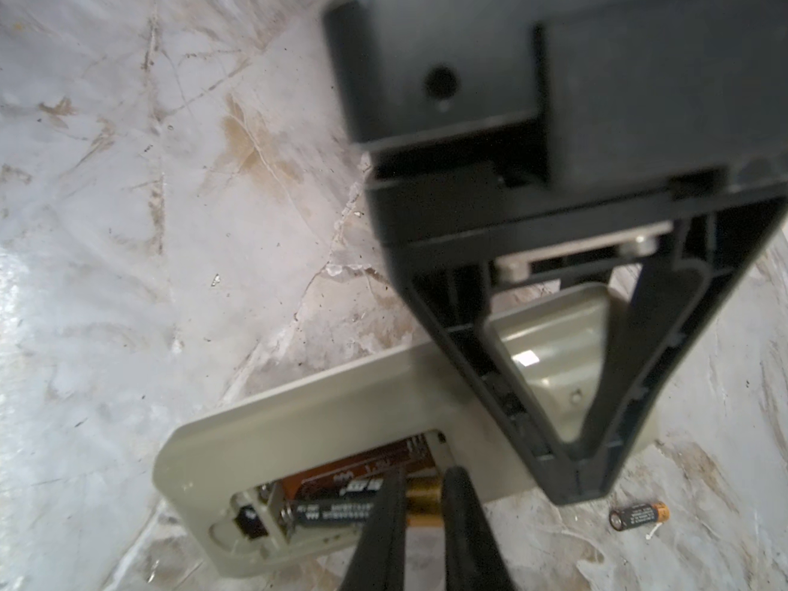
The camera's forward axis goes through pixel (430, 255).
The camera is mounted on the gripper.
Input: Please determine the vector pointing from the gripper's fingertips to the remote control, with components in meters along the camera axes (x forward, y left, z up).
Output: (0.003, 0.027, 0.017)
